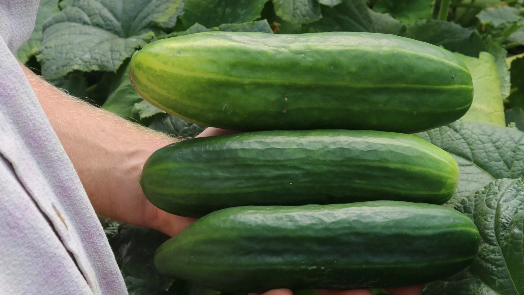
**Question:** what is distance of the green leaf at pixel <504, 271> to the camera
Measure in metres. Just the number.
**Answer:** 0.626

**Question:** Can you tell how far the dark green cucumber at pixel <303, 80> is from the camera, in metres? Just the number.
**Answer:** 0.613

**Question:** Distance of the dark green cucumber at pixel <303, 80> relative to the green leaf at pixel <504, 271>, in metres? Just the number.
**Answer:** 0.191

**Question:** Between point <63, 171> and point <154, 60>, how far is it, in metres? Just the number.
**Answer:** 0.118

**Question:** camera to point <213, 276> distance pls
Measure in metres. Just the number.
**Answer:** 0.596

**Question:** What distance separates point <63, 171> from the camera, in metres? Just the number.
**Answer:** 0.528

